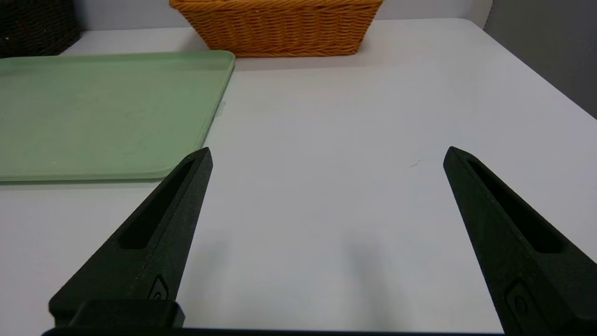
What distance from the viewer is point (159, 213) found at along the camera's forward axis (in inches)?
3.43

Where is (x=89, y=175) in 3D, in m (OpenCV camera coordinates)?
(-0.193, 0.005, 0.274)

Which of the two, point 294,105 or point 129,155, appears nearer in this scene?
point 129,155

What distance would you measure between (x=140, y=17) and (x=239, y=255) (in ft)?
1.882

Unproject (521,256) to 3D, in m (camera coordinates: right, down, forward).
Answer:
(0.054, 0.021, 0.073)

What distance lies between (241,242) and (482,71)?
1.258 feet

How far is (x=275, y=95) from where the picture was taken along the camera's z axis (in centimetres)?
37.2

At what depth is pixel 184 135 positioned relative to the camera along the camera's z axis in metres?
0.318

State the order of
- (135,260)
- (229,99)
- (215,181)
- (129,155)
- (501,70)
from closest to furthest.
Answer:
(135,260)
(215,181)
(129,155)
(229,99)
(501,70)

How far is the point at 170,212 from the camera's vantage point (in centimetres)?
8.3

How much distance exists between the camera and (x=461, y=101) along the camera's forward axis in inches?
13.74

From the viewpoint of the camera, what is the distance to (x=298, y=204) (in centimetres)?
24.4

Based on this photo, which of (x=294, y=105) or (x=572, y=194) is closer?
(x=572, y=194)

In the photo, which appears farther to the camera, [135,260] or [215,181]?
[215,181]

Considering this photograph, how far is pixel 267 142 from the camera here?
30.5 cm

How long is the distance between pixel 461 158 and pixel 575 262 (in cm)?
4.6

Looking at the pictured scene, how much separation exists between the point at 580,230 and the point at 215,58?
45.5cm

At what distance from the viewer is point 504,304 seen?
0.262ft

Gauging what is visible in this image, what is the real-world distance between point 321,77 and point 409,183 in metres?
0.209

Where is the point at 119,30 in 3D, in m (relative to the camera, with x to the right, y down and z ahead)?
(-0.354, -0.272, 0.584)

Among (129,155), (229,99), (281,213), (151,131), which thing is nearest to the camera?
(281,213)

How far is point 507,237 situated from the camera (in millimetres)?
79

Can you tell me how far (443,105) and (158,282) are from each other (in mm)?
348
